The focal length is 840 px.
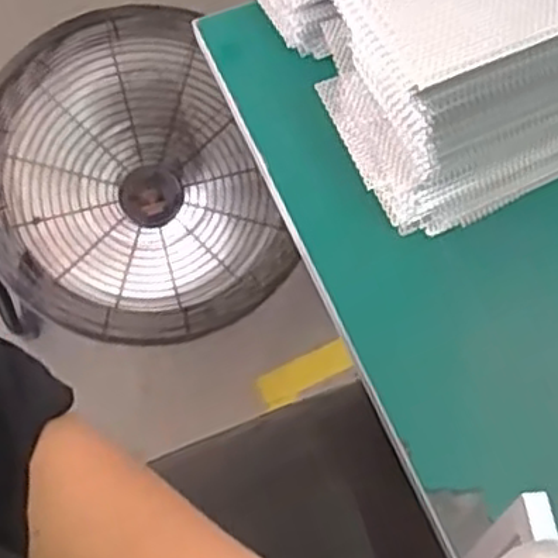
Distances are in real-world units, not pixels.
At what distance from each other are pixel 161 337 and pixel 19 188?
0.895 feet

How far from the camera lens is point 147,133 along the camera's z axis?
1056 millimetres

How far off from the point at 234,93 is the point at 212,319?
0.601 meters

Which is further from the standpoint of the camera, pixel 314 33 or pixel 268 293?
pixel 268 293

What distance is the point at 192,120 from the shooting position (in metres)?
1.058

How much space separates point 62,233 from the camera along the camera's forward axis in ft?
3.551

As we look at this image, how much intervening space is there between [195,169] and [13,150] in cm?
21.9

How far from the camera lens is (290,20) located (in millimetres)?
572

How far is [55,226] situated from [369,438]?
638mm

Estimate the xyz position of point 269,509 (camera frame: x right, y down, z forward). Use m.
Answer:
(-0.005, 0.143, 0.556)

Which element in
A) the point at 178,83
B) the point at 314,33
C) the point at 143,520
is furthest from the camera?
the point at 178,83

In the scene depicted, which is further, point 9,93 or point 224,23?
point 9,93

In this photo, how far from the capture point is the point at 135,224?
1.080 m

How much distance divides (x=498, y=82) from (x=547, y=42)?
0.033m

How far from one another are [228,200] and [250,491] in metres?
0.574

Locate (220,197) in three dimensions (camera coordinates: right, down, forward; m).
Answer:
(-0.075, -0.107, 1.086)

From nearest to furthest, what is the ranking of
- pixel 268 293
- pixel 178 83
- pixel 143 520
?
pixel 143 520 < pixel 178 83 < pixel 268 293

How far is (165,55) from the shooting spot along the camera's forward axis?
1.046m

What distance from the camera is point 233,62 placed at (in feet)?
1.938

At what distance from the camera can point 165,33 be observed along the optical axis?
41.28 inches

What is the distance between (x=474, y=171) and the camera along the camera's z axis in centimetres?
49.6

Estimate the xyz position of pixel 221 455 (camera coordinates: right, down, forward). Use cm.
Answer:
(-3.9, 12.1, 61.3)
